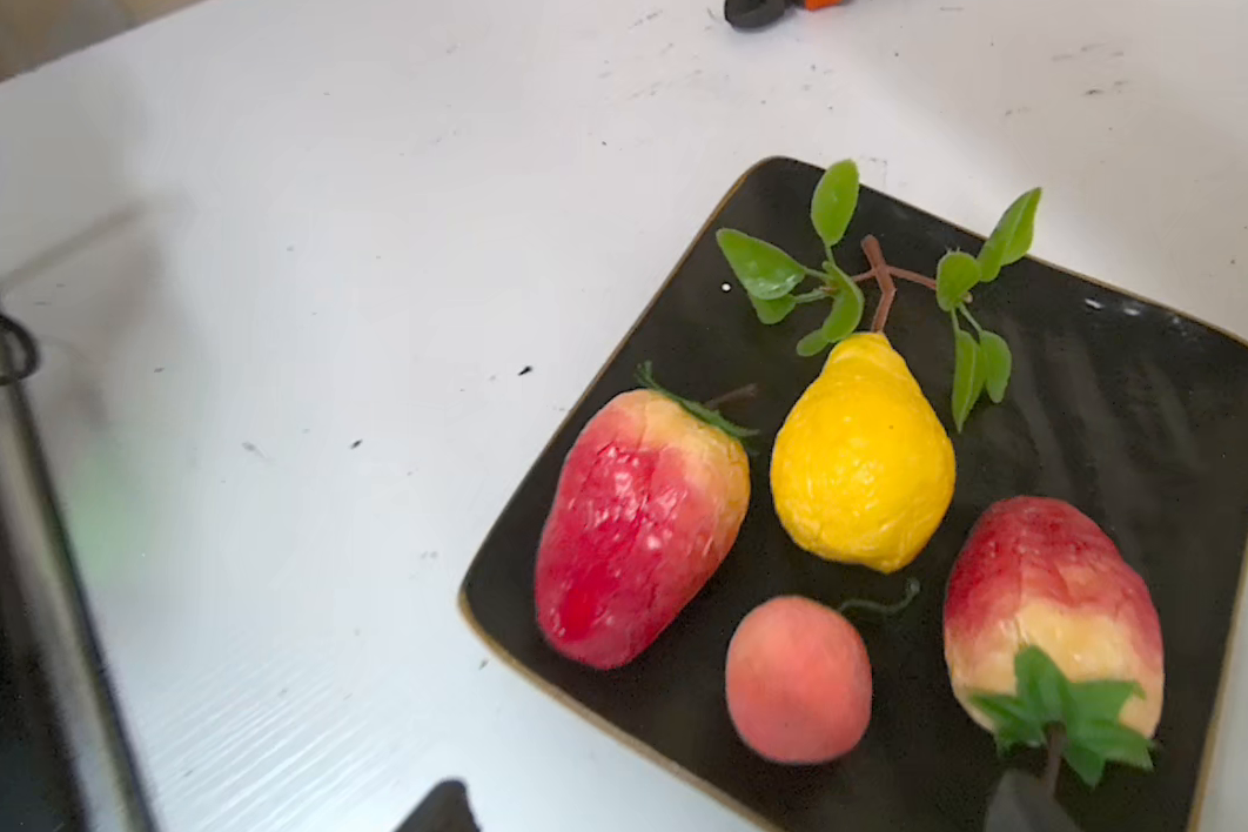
### If the camera panned left, would the black plate located at 1134,418's distance from the centre of the view grow?
yes

### Measuring sideways from the yellow pear, which edge of the frame, right or left, could a ruler reach in the shortest distance?
right

